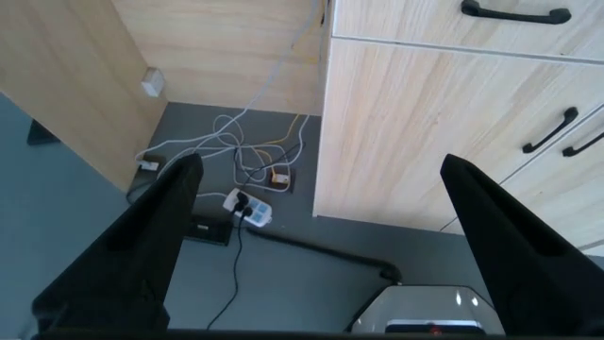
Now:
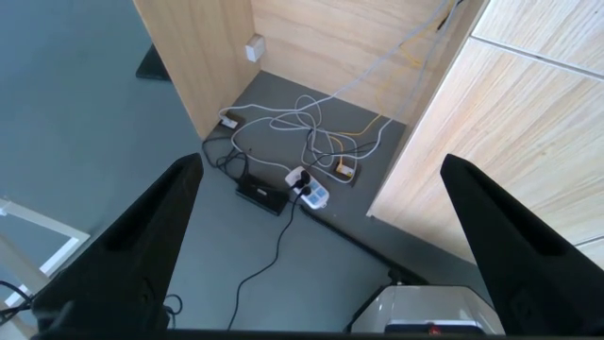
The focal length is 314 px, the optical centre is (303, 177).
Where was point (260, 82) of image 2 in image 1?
[170, 115]
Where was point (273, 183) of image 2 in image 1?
[212, 214]
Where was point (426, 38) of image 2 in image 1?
[313, 34]
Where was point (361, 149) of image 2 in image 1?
[290, 154]
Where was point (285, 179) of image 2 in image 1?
[223, 206]
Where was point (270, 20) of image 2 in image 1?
[158, 51]
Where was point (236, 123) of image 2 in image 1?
[157, 164]
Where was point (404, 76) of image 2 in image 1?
[308, 74]
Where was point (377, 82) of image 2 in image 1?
[284, 85]
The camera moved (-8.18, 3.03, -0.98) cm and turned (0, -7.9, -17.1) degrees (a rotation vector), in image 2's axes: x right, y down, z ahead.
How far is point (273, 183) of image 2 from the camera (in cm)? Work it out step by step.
In image 1: (212, 214)
Lens distortion: small
Corrected for the turn = (212, 214) rotated by (0, 7.9, 17.1) degrees = (250, 192)
Shift in x = 250 - 273 = -23 px
Pixels from centre = 250 - 303 = -53 px
Depth = (focal length * move right - pixels from centre * move ahead) / shift = (314 * (-8.18) - (-53) * (-0.98)) / (-23) = (-2568.52 - 51.94) / (-23) = -2620.46 / (-23) = 113.9 cm
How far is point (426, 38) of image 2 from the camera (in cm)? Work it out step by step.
In image 1: (313, 34)
Lens distortion: small
Corrected for the turn = (313, 34) rotated by (0, 7.9, 17.1) degrees = (399, 47)
Shift in x = 399 - 426 = -27 px
Pixels from centre = 399 - 303 = 96 px
Depth = (focal length * move right - pixels from centre * move ahead) / shift = (314 * (-8.18) - 96 * (-0.98)) / (-27) = (-2568.52 - (-94.08)) / (-27) = -2474.44 / (-27) = 91.6 cm
